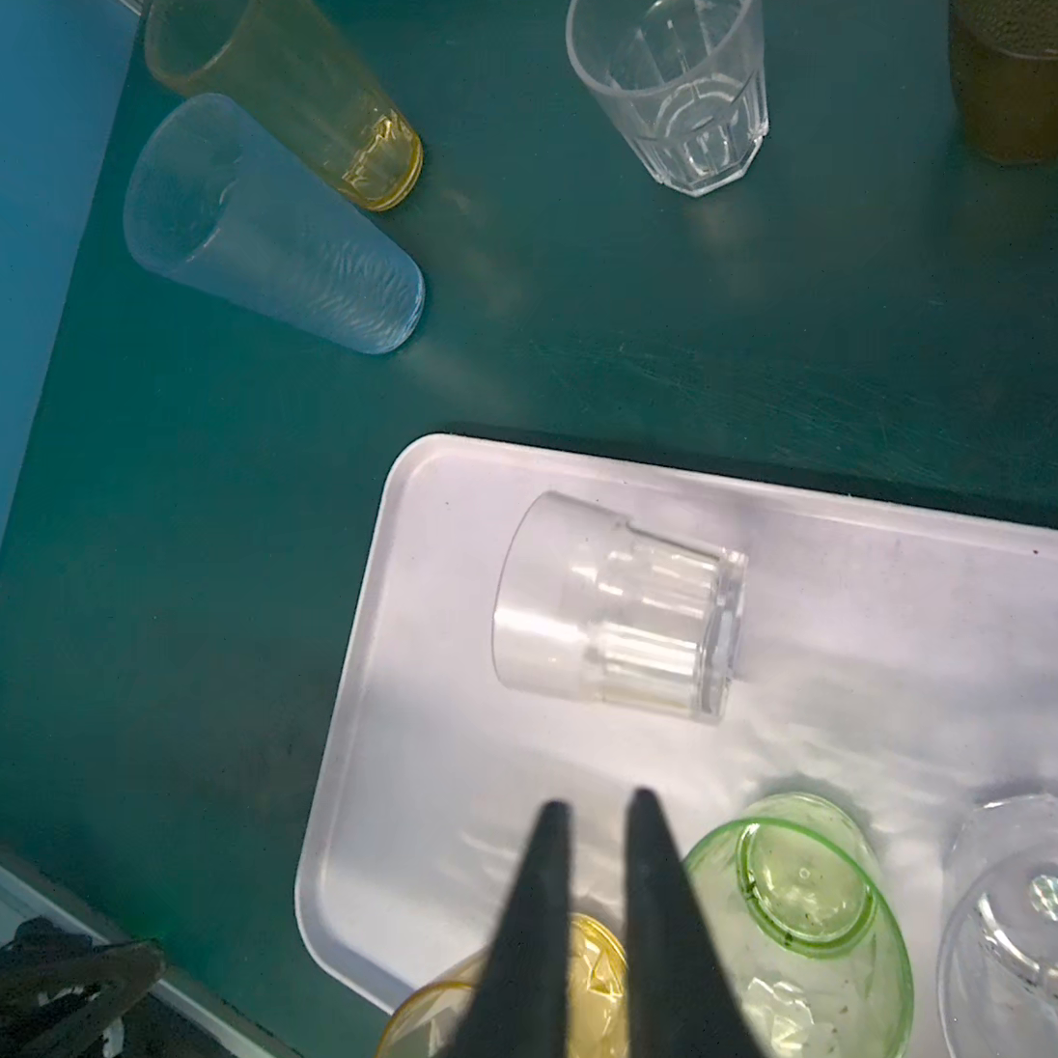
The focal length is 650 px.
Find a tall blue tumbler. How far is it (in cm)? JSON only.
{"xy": [235, 223], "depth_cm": 29.0}
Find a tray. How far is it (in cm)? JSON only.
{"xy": [968, 661], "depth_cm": 26.0}
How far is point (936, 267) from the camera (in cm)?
29.4
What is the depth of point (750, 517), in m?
0.304
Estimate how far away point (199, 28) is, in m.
0.331
